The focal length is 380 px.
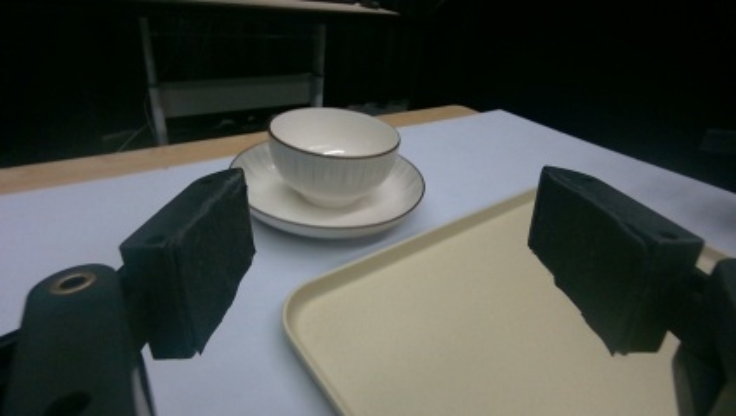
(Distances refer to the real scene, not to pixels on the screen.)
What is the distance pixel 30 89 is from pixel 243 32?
895 mm

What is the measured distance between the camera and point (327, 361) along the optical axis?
0.706 ft

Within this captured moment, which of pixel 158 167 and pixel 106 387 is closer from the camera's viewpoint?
pixel 106 387

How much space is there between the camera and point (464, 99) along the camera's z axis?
1.329 meters

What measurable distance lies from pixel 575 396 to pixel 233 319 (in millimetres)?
208

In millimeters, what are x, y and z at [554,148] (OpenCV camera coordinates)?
(305, -96, 607)

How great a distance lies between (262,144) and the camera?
39.4cm

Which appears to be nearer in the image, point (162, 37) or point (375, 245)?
point (375, 245)

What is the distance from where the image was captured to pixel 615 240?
3.05 inches

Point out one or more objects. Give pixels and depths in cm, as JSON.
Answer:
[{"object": "tray", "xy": [486, 331], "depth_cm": 24.9}]

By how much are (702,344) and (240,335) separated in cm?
21.6

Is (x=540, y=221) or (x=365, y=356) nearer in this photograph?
(x=540, y=221)

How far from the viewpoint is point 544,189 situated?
10.1 centimetres

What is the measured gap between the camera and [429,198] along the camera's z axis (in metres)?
0.401

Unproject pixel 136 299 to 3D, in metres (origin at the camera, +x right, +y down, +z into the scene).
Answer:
(-0.041, 0.016, 0.066)

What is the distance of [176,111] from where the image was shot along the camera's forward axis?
5.401 ft

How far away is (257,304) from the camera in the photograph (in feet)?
0.813

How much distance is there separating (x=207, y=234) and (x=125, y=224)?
0.275 m
